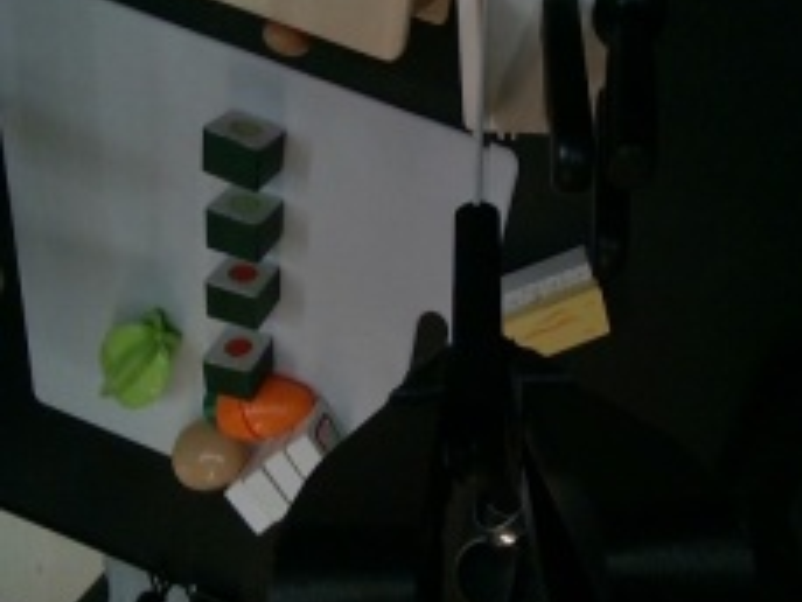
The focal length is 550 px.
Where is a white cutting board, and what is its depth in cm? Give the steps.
Pixel: (103, 106)
Endpoints: (115, 430), (255, 56)
Size in the image = √((255 - 115)² + (430 - 56)²) = 399 px
True size ≈ 28.6 cm
Depth = focal length × true size / size in the image = 550 × 28.6 / 399 = 39.4 cm
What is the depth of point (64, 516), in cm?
53.2
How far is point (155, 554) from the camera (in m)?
0.53
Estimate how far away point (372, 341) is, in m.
0.39
